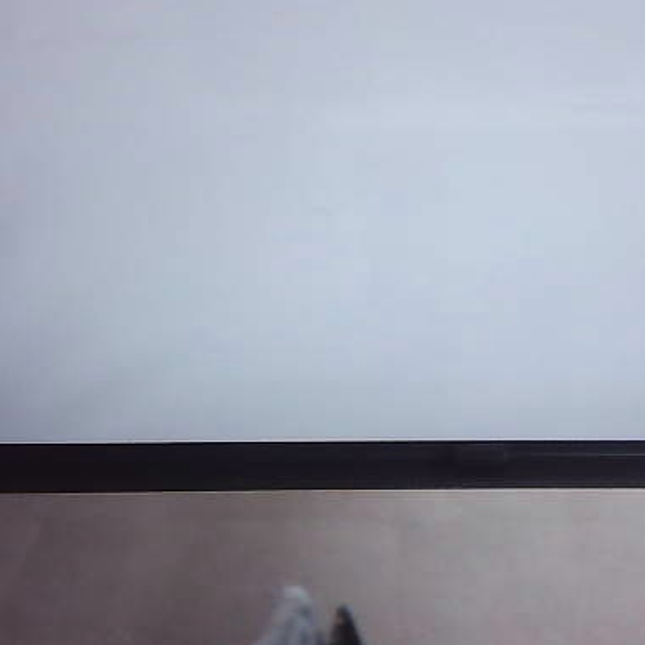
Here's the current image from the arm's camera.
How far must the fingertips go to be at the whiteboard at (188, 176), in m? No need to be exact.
The gap is 0.32 metres.
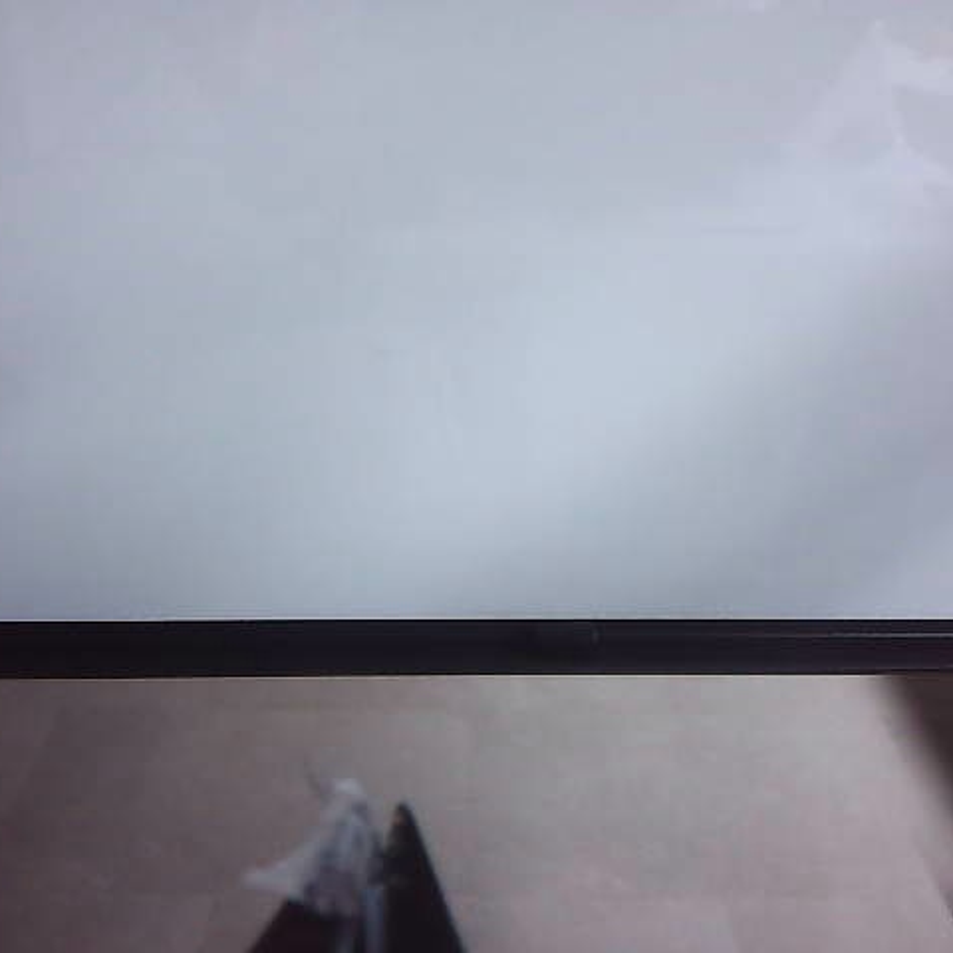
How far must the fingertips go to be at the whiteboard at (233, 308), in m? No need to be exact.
The gap is 0.32 metres.
